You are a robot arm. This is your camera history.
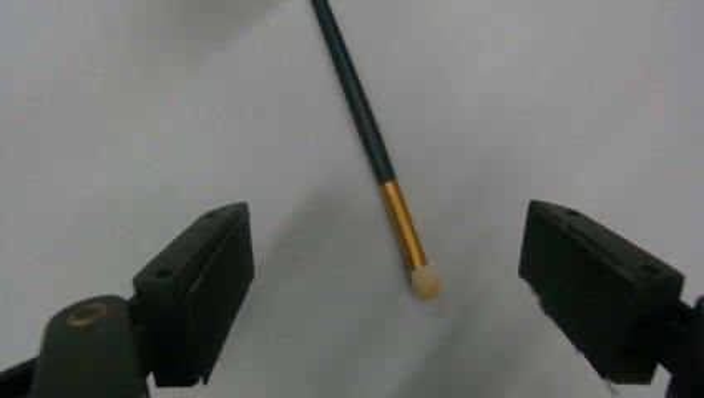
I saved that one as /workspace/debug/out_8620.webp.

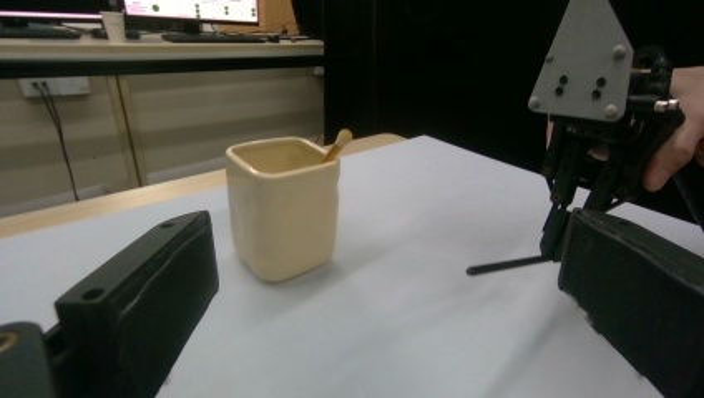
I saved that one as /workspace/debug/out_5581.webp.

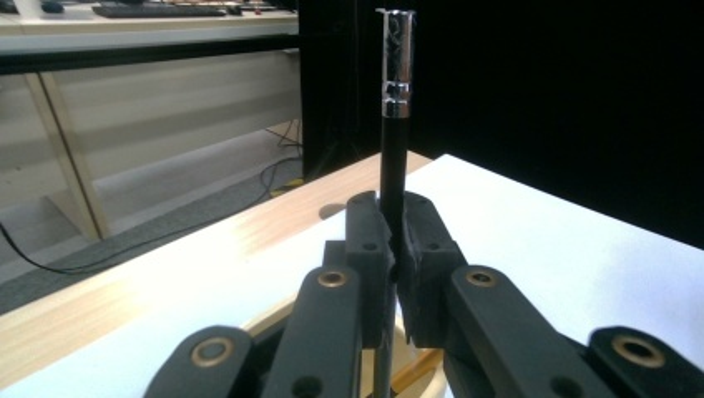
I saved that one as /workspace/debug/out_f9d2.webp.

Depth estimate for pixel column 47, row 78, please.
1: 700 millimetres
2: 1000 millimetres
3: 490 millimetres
2
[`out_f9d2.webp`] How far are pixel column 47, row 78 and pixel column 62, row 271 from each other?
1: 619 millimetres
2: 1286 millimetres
1
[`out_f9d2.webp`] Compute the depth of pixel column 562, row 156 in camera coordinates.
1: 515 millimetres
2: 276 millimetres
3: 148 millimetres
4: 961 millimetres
4
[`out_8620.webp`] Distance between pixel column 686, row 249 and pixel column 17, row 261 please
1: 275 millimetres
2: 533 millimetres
1
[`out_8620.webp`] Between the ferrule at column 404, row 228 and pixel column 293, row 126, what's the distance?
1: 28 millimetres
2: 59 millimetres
2
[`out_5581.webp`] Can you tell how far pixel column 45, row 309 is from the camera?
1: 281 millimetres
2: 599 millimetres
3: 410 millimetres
1
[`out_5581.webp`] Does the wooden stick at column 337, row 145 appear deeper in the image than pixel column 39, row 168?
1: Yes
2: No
2
